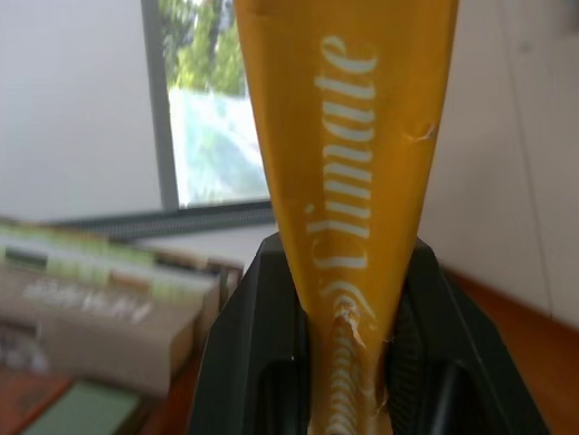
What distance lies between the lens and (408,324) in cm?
6.6

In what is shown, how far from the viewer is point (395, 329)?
69mm

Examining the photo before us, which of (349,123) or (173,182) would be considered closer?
(349,123)

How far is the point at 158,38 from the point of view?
30.16 inches

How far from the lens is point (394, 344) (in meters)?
0.070

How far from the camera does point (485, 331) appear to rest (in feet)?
0.212

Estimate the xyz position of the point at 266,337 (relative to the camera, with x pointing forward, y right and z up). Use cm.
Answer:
(6.1, -0.3, -1.6)

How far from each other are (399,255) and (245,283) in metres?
0.027

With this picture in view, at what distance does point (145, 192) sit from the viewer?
2.582ft

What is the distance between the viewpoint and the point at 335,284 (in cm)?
6.3

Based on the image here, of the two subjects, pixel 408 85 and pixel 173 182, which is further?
pixel 173 182

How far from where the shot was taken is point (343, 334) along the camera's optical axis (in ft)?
0.218

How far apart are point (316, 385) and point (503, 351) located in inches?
1.12

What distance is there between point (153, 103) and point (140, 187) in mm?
152

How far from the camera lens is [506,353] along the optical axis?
0.062 m

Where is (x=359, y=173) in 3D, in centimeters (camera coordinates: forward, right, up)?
(5.7, 0.9, 0.6)

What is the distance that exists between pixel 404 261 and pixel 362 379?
0.85 inches

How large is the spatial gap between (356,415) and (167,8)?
0.854 meters

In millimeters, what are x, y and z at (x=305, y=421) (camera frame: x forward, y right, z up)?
(68, 3, -31)

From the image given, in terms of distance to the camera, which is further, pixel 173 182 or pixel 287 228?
pixel 173 182
